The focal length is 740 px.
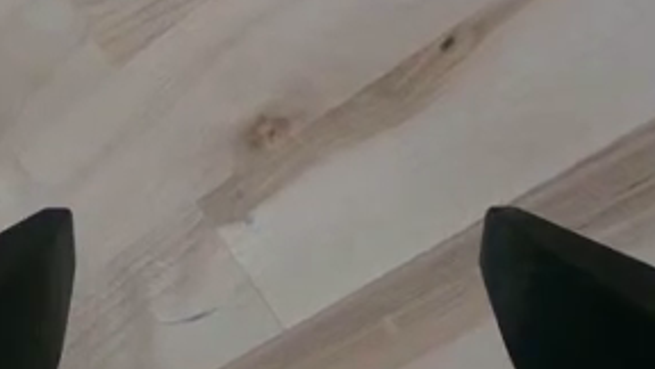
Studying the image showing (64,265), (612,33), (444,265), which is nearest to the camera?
(64,265)

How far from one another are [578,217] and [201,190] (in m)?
0.104

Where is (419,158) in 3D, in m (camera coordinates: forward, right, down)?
(0.209, 0.024, -0.008)

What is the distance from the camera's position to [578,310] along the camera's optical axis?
89mm

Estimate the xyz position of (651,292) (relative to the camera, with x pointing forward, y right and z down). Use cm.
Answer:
(8.3, 3.3, 1.1)

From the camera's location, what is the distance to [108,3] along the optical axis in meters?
0.211

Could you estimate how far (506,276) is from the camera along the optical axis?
0.106 meters

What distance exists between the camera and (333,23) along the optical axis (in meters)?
0.203

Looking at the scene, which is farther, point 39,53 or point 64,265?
point 39,53

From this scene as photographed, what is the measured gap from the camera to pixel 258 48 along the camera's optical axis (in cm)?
20.8

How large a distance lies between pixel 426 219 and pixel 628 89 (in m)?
0.061

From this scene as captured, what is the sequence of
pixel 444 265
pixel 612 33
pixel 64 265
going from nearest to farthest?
1. pixel 64 265
2. pixel 612 33
3. pixel 444 265

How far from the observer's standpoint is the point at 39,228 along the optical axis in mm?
94

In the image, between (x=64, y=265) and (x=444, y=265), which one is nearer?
(x=64, y=265)

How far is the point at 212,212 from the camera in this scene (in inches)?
8.72

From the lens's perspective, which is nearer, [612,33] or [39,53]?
[612,33]

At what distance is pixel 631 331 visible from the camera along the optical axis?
8.1 cm

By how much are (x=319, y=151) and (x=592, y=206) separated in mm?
73

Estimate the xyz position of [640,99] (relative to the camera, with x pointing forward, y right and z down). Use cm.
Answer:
(19.7, 7.8, -2.2)

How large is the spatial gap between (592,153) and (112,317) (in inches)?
5.91

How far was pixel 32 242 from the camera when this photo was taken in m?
0.088

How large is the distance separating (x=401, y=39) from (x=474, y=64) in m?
0.020
